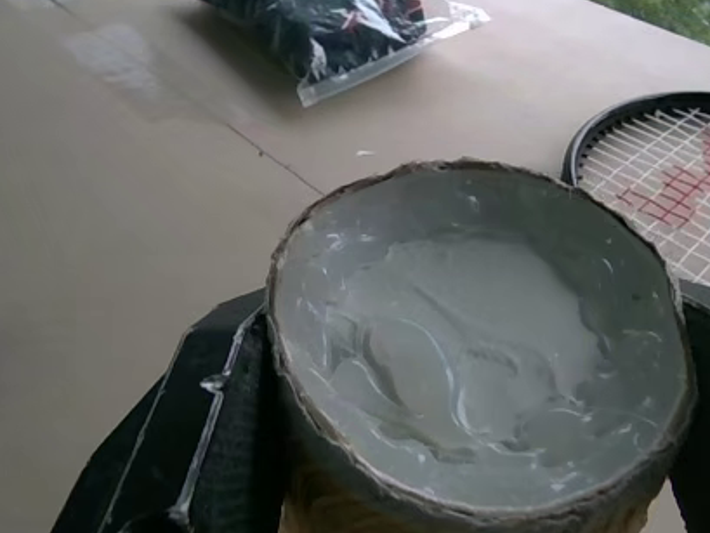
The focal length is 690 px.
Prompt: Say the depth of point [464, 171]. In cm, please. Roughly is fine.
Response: Roughly 10 centimeters.

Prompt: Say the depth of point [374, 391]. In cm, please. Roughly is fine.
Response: Roughly 8 centimeters.

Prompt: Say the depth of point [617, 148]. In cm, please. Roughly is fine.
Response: Roughly 43 centimeters.

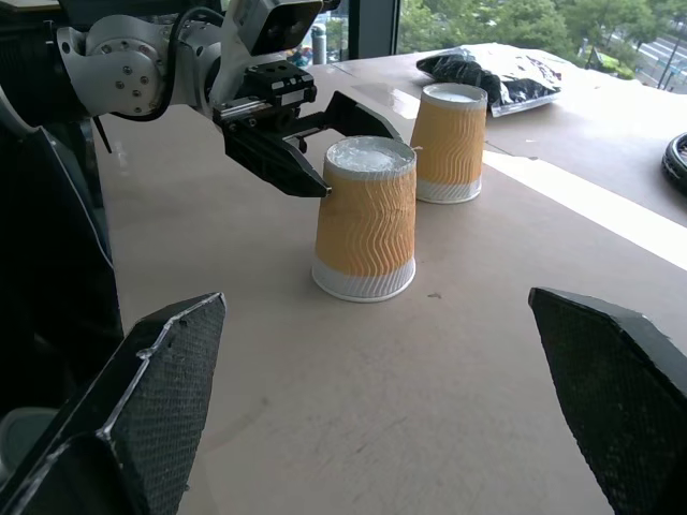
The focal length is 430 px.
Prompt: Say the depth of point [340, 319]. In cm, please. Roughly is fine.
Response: Roughly 26 centimeters.

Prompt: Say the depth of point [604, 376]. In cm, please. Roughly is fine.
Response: Roughly 7 centimeters.

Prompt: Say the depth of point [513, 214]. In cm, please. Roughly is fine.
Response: Roughly 35 centimeters.

